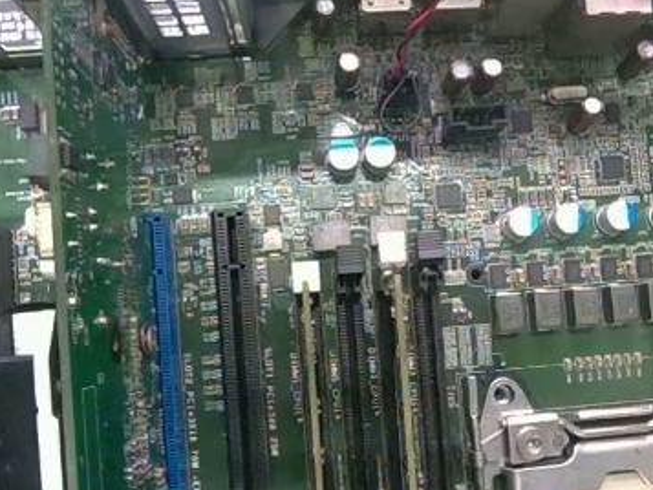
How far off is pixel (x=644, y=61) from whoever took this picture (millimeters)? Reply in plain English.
189 mm, roughly.
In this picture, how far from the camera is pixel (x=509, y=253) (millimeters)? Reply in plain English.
Roughly 192 mm from the viewpoint.
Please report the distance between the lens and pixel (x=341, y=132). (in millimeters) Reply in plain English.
It's about 195 mm away.
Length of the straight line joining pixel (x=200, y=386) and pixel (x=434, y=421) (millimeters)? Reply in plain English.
approx 61 mm
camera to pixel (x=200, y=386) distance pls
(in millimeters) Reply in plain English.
Roughly 187 mm from the viewpoint.
